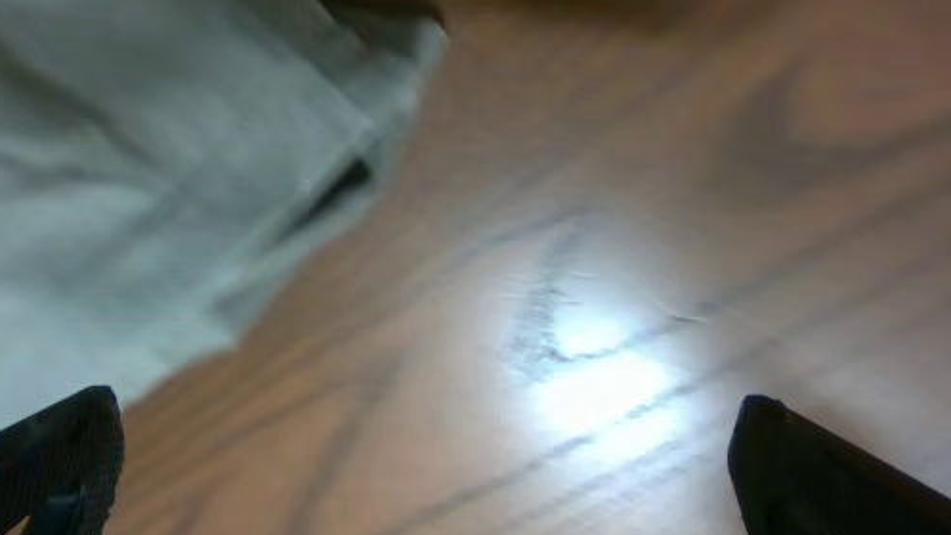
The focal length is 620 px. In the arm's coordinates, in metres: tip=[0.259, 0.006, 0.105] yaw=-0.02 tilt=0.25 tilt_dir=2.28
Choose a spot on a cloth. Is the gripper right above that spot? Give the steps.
Cloth: pixel (107, 104)
Where the gripper would land: (487, 234)
Gap right in the image ≈ -0.133 m
Gap up in the image ≈ 0.041 m
Image right, in the arm's axes = (cos(yaw), sin(yaw)) = (cos(-0.02), sin(-0.02)) = (1.000, -0.020)
Image up, in the arm's axes = (-sin(yaw), cos(yaw)) = (0.020, 1.000)
Move = gap right × image right + gap up × image up = -0.133 × (1.000, -0.020) + 0.041 × (0.020, 1.000) = (-0.132, 0.044) m
New position = tip + move = (0.259, 0.006) + (-0.132, 0.044) = (0.127, 0.050) m
Length of the move = √((-0.132)² + 0.044²) = 0.139 m
Lined up (within 0.02 m)? 0.139 ≥ 0.02, so no
